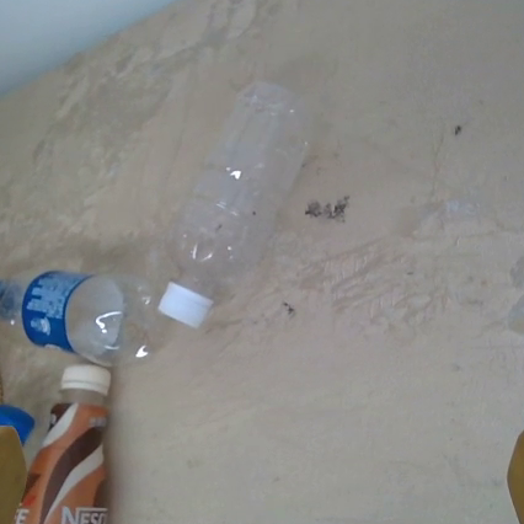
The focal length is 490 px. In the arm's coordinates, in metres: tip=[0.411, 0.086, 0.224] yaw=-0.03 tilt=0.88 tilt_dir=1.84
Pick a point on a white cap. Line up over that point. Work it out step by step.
White cap: at (182, 304)
Where the gripper would land: (391, 455)
Offset right in the picture ≈ -0.115 m
Offset up in the picture ≈ 0.089 m
Picture right, in the arm's axes = (cos(yaw), sin(yaw)) = (cos(-0.03), sin(-0.03)) = (1.000, -0.030)
Picture up, in the arm's axes = (-sin(yaw), cos(yaw)) = (0.030, 1.000)
Move = offset right × picture right + offset up × picture up = -0.115 × (1.000, -0.030) + 0.089 × (0.030, 1.000) = (-0.112, 0.092) m
Goal = tip + move = (0.411, 0.086) + (-0.112, 0.092) = (0.299, 0.178) m
Distance to move = √((-0.112)² + 0.092²) = 0.145 m
Already lined up (within 0.02 m)? 0.145 ≥ 0.02, so no
